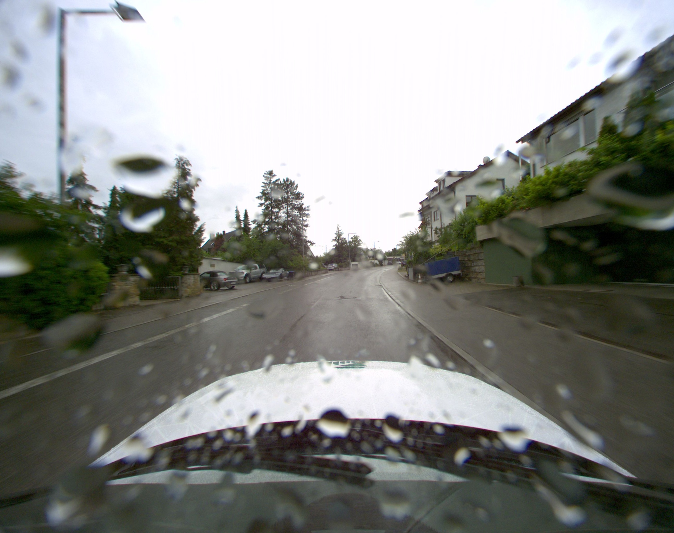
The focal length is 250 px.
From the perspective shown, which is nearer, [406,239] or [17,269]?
[17,269]

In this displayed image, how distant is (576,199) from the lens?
889 centimetres

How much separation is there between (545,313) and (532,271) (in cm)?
623

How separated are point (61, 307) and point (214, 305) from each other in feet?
15.0

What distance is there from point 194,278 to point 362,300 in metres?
9.77

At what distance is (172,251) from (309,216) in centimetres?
2476

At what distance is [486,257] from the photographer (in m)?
14.8

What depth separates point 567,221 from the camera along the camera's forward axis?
364 inches

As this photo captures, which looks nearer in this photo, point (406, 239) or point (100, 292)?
point (100, 292)

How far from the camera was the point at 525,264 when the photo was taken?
11.9 meters

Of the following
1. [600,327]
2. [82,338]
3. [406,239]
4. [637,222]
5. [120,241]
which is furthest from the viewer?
[406,239]

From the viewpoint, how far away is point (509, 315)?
6732 millimetres

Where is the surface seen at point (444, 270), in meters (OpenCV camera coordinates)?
(7.12, 0.35, 17.49)

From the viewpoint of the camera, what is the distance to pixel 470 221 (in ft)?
59.1

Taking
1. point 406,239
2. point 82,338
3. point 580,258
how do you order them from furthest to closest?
point 406,239, point 580,258, point 82,338

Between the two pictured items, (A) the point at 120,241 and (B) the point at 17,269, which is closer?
(B) the point at 17,269

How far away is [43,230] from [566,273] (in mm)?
17272

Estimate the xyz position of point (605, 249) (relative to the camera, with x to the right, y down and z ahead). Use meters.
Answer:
(11.14, -0.62, 10.63)

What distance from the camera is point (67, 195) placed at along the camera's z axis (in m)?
6.48

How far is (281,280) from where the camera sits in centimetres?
2387

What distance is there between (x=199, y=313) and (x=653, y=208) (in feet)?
48.9

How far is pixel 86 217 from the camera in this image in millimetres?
5319

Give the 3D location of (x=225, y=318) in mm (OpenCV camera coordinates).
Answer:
(-3535, 1600, 7659)
